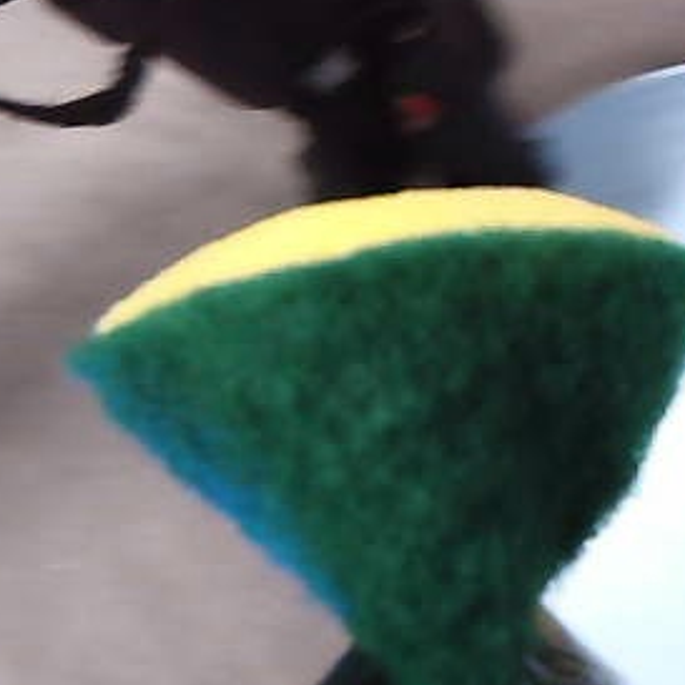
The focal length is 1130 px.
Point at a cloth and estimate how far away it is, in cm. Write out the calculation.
Pixel: (420, 455)
Opposite edges: (272, 554), (614, 212)
Size in pixels = √((614 − 272)² + (554 − 212)²) = 484 px
Real size ≈ 4.0 cm
Depth = focal length × real size ÷ size in pixels = 1130 × 4.0 ÷ 484 = 9.3 cm
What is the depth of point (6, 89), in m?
0.49
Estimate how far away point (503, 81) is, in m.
0.43
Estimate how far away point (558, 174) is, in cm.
37.5
